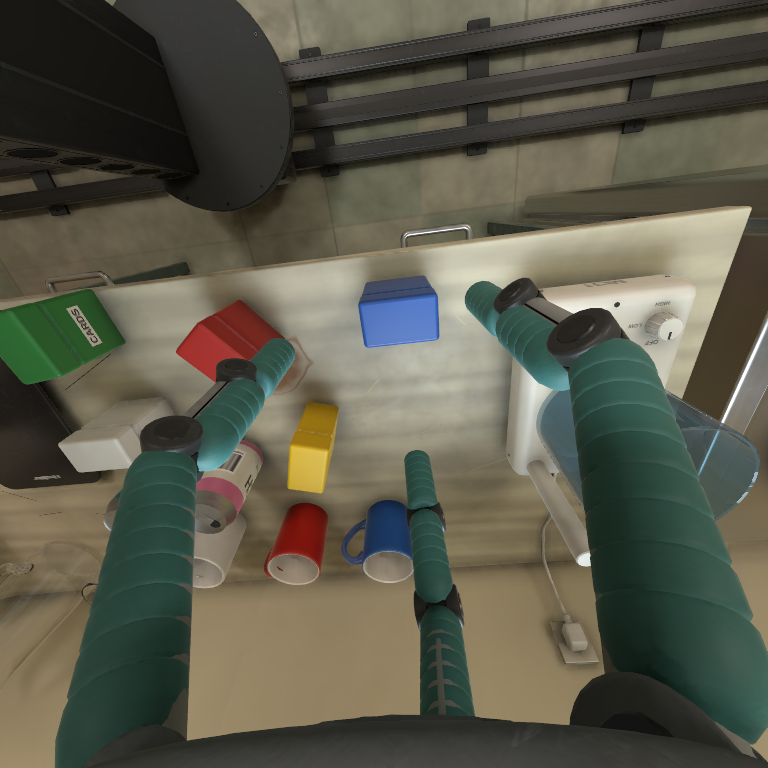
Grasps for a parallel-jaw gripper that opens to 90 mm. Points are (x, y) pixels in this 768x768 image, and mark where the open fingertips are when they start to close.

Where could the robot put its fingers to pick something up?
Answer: [[383, 275], [407, 345]]

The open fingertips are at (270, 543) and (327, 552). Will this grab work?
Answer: Yes

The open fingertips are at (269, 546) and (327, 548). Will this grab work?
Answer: Yes

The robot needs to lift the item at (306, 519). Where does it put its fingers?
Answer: [[269, 545], [326, 556]]

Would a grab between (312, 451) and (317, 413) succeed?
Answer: No

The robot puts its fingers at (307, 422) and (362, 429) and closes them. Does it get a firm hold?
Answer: No

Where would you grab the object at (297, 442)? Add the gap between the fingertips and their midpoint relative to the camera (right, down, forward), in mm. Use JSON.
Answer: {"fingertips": [[285, 449], [338, 456]], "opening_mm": 67, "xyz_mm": [-91, 88, 411]}

